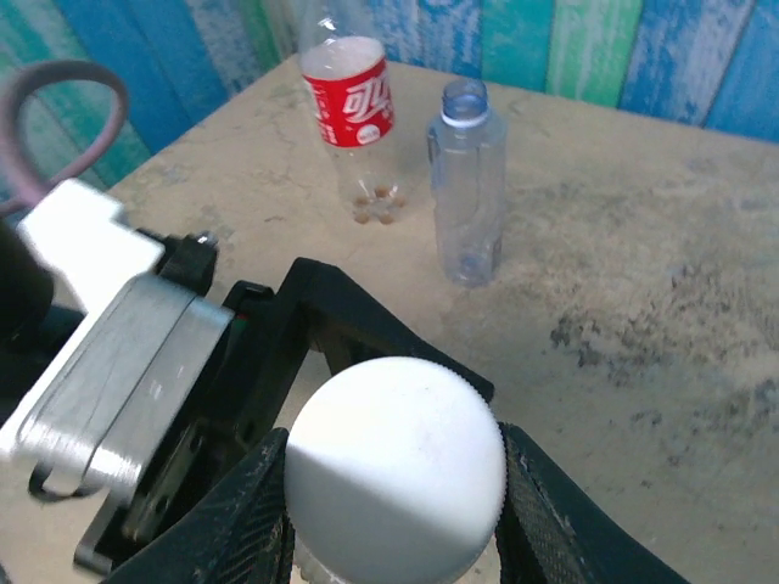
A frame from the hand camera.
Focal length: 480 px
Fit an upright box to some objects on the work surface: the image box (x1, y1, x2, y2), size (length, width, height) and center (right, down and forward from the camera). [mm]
1. clear plastic bottle: [427, 79, 508, 287]; [54, 31, 180]; [62, -69, 375] mm

